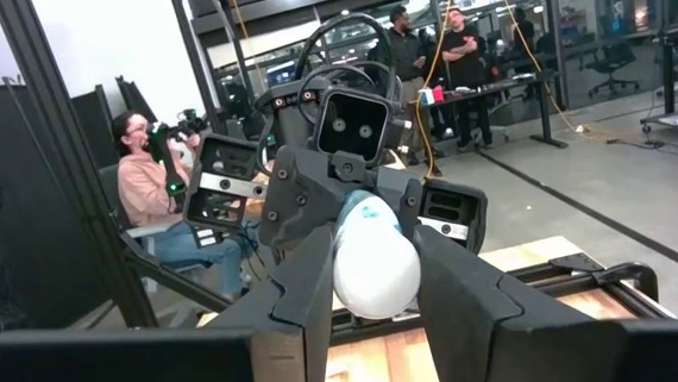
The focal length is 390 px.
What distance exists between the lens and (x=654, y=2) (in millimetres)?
4277

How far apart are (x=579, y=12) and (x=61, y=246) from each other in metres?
5.658

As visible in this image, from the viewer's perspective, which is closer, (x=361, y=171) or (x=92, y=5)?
(x=361, y=171)

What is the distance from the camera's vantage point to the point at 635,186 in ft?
9.064

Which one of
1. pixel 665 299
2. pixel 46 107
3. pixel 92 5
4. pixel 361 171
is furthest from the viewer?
pixel 92 5

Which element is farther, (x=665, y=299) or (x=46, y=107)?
(x=665, y=299)

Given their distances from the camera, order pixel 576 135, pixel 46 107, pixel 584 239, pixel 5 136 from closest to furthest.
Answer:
1. pixel 46 107
2. pixel 584 239
3. pixel 5 136
4. pixel 576 135

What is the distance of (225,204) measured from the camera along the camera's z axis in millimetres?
245

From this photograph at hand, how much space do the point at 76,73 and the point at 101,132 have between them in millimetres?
609

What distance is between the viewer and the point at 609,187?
9.352ft

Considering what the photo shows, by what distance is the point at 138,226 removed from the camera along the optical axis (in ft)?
6.592

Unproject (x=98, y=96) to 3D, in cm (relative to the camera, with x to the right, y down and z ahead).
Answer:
(-224.0, -87.5, 356.3)

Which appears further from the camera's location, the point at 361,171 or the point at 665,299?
the point at 665,299

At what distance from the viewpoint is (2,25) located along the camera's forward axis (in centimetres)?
49.6

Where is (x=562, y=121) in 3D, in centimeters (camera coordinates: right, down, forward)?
(268.0, -83.1, 456.9)

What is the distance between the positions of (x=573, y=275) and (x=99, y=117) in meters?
3.958

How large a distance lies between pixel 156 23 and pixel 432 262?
4.484 meters

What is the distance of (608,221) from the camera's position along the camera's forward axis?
7.918ft

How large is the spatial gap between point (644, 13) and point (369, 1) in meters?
3.169

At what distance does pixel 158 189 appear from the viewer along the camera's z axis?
1.922 metres

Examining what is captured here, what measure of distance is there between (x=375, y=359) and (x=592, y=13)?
5322 millimetres

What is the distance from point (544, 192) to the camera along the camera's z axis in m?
3.077

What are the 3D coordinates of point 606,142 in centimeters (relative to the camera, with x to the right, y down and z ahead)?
(266.5, -48.7, 378.6)
